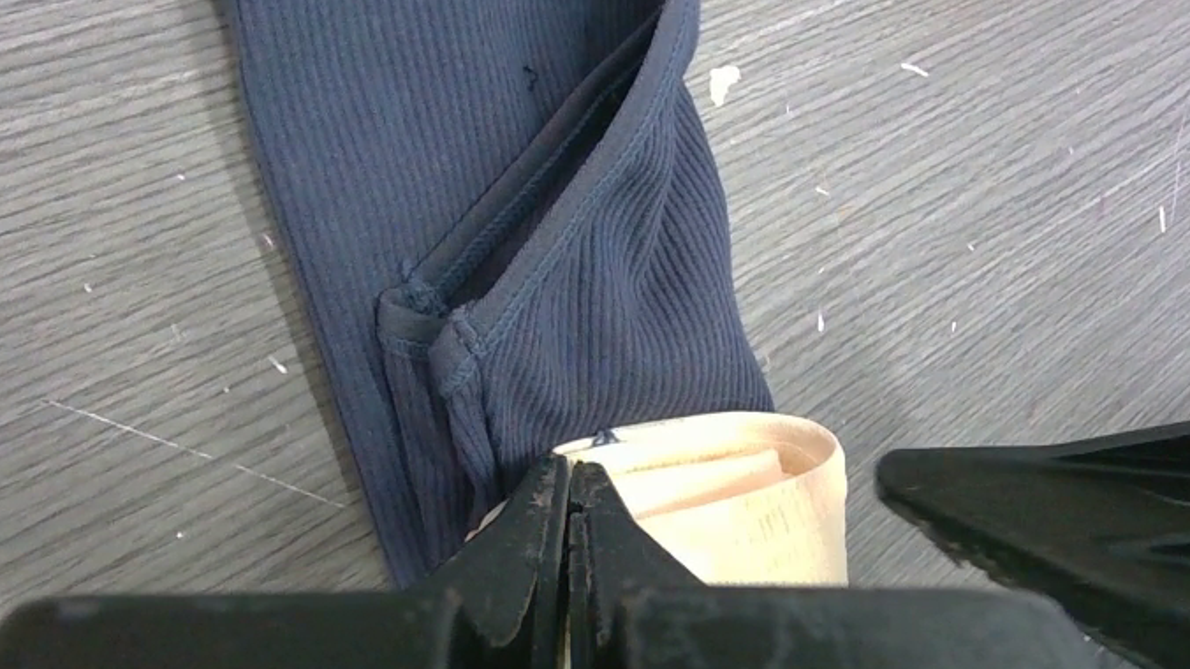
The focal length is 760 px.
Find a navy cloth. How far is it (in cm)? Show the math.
Pixel: (486, 162)
Edges: (300, 275), (720, 187)
Span in the image = sqrt((720 - 300)^2 + (275 - 187)^2) = 429 px
Actual span ≈ 8.5 cm
Distance = focal length * actual span / span in the image = 760 * 8.5 / 429 = 15.1 cm
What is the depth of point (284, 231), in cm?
13.4
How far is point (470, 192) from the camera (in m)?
0.146
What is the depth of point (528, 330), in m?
0.139
